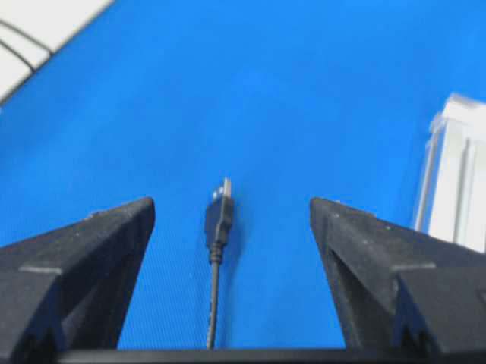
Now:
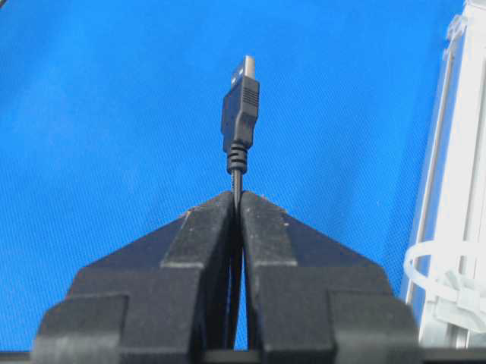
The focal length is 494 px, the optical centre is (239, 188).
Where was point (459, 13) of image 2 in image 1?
[441, 110]
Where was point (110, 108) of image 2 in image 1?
[122, 166]
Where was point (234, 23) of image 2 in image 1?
[240, 103]
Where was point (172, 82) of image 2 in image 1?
[181, 148]
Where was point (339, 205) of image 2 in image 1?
hidden
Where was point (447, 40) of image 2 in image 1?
[430, 133]
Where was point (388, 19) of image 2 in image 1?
[377, 112]
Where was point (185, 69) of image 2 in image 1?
[194, 138]
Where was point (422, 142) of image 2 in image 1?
[406, 221]
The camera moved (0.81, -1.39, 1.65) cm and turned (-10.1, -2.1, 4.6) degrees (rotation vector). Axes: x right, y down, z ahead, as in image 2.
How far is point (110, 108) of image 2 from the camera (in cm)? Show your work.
In image 1: (122, 166)
Lens distortion: small
Without the rotation = (122, 166) rotated by (10.1, 2.1, -4.6) degrees = (134, 87)
Parallax in x = 134 - 110 = 24 px
Pixels from centre = 134 - 239 = -105 px
Depth = (focal length * move right - pixels from centre * move ahead) / parallax = (494 * 0.81 - (-105) * 1.65) / 24 = (400.14 - (-173.25)) / 24 = 573.39 / 24 = 23.9 cm
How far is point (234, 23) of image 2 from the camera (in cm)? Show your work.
In image 1: (240, 103)
Lens distortion: small
Without the rotation = (240, 103) rotated by (10.1, 2.1, -4.6) degrees = (248, 9)
Parallax in x = 248 - 234 = 14 px
Pixels from centre = 248 - 239 = 9 px
Depth = (focal length * move right - pixels from centre * move ahead) / parallax = (494 * 0.81 - 9 * 1.65) / 14 = (400.14 - 14.85) / 14 = 385.29 / 14 = 27.5 cm
